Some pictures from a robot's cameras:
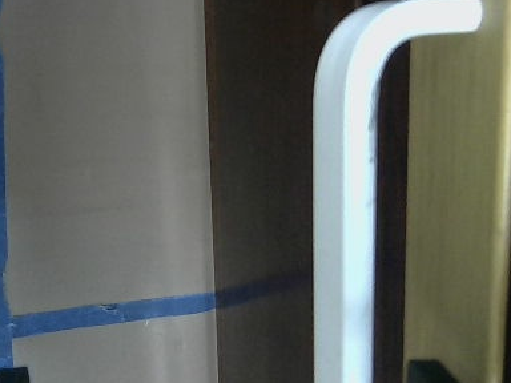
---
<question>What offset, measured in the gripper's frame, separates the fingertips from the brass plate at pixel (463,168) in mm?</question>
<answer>Go 52 mm right, 58 mm up and 21 mm back.</answer>
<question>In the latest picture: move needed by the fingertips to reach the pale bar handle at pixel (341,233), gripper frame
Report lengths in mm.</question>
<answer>About 24 mm right, 45 mm up and 28 mm back.</answer>
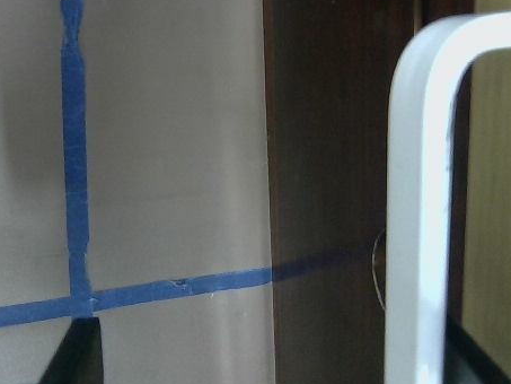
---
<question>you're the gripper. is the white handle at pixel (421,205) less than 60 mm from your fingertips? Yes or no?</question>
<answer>no</answer>
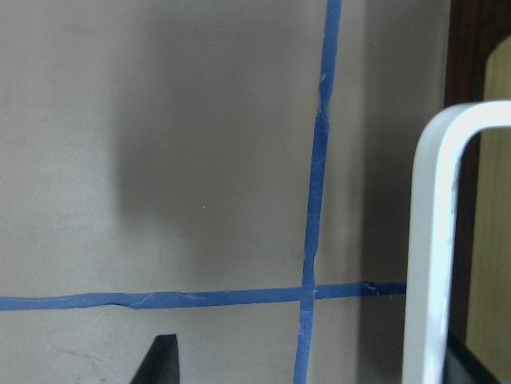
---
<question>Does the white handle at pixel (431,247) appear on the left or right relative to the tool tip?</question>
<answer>Pretty sure it's right.</answer>
